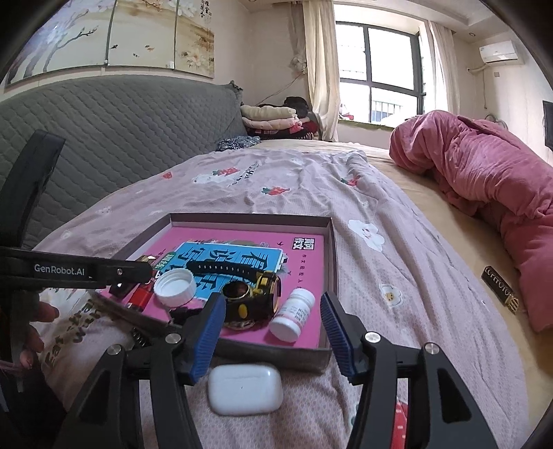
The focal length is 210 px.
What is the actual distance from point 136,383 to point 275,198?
18.37 inches

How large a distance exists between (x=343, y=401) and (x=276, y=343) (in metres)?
0.080

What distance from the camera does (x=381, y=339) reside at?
0.233 feet

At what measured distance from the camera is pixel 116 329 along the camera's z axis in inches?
7.18

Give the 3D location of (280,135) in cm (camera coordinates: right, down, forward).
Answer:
(5.6, -97.4, 178.4)

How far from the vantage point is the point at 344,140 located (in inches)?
101.05

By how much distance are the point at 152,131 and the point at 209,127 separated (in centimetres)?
53.4

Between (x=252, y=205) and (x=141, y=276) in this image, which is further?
(x=252, y=205)

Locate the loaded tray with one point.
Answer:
[331,241]

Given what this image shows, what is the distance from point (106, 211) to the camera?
0.467 m

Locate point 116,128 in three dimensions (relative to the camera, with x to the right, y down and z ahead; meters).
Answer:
(-0.667, -0.479, 0.615)

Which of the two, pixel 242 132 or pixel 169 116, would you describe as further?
pixel 242 132

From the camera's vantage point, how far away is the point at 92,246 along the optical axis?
12.84 inches

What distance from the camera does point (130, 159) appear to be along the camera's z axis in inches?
28.49

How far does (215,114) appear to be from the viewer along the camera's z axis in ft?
4.306

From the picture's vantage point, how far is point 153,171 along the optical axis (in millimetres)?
865

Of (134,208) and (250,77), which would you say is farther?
(250,77)

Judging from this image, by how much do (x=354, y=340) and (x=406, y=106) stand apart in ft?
13.218
